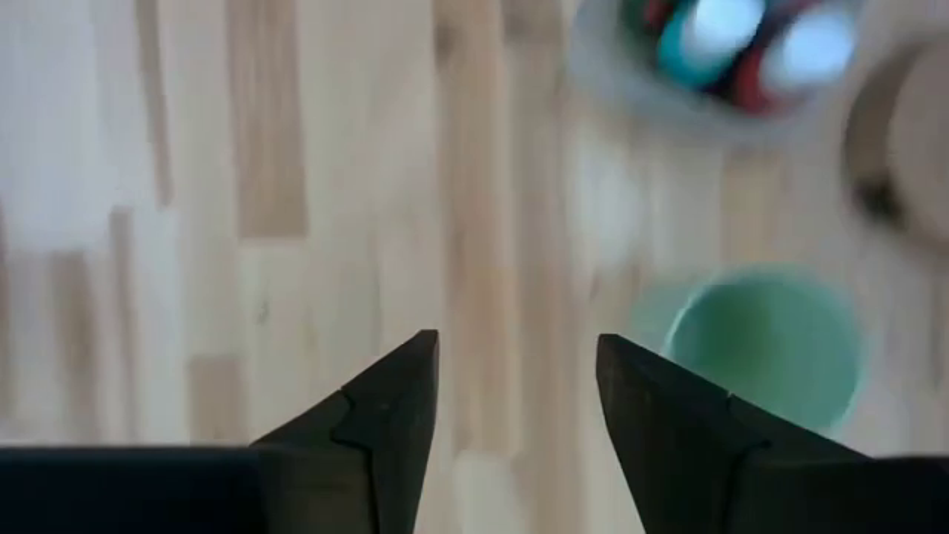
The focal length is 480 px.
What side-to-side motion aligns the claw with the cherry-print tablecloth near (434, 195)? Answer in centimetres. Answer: I'd need a view that shows the cherry-print tablecloth, and this one doesn't.
